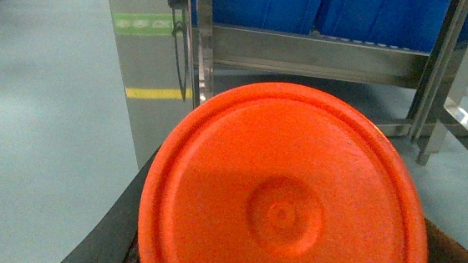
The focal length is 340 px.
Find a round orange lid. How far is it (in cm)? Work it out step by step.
Location: (283, 183)
Endpoints: (146, 178), (410, 178)
Apparent size = 410 - 146 = 264 px
Real size ≈ 5.1 cm
Distance from the camera = focal length · real size / apparent size = 340 · 5.1 / 264 = 6.6 cm
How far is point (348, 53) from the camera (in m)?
0.849
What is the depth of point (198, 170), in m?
0.063
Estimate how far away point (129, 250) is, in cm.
6.2
